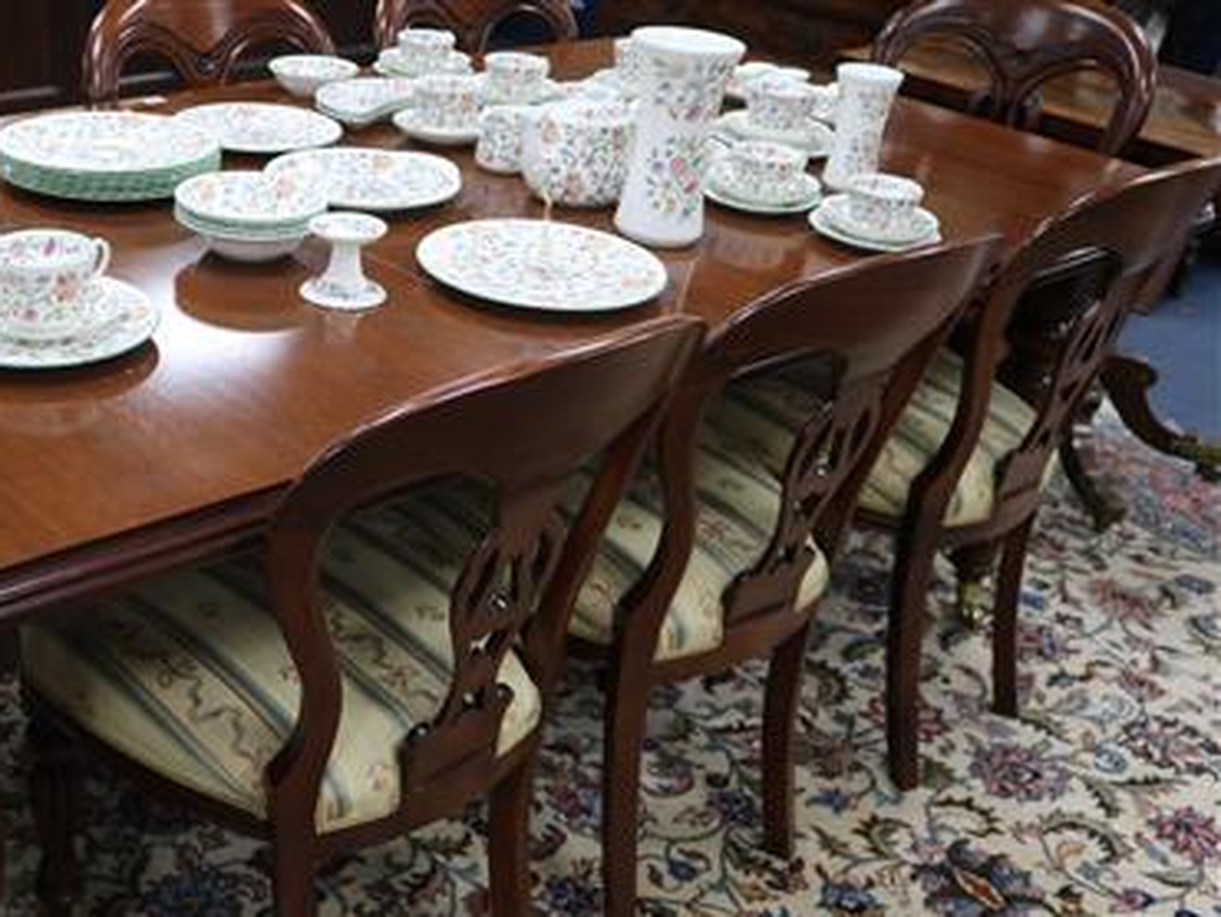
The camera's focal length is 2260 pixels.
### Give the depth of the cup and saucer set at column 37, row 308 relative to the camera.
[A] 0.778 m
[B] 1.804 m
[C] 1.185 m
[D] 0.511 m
[B]

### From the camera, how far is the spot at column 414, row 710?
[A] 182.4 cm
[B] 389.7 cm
[A]

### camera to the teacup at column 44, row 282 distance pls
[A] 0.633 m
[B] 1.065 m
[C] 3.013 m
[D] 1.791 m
[D]

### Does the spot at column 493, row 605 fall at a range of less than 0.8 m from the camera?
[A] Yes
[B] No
[B]

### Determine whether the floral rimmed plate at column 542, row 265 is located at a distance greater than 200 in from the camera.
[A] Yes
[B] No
[B]

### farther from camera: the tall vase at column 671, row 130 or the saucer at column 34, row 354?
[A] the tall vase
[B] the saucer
[A]

